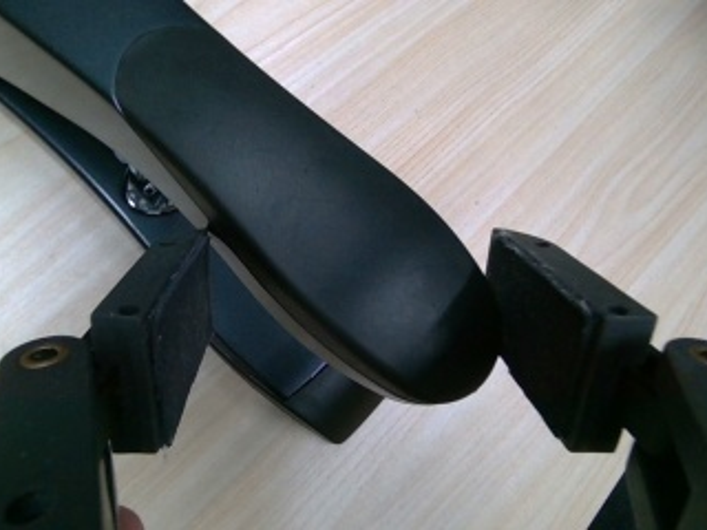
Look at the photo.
The stapler at pixel (290, 186): less than 4.8 inches from camera?
[A] No
[B] Yes
Answer:
[B] Yes
Find the depth of pixel (549, 104).
[A] 28.8 inches
[B] 16.3 inches
[C] 9.3 inches
Answer:
[C] 9.3 inches
Which is nearest the camera out of pixel (363, 29) and pixel (166, 184)?
[A] pixel (363, 29)
[B] pixel (166, 184)
Answer:
[B] pixel (166, 184)
Give me the depth of pixel (641, 341).
[A] 0.5 inches
[B] 1.6 inches
[C] 2.9 inches
[D] 0.9 inches
Answer:
[C] 2.9 inches
